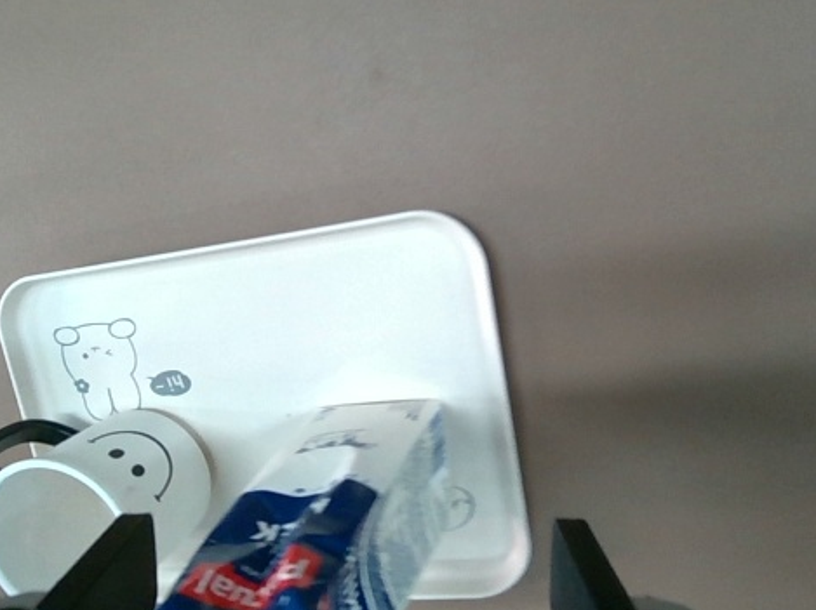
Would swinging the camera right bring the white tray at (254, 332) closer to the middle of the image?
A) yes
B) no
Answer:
B)
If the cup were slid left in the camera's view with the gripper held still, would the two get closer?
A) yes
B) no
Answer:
B)
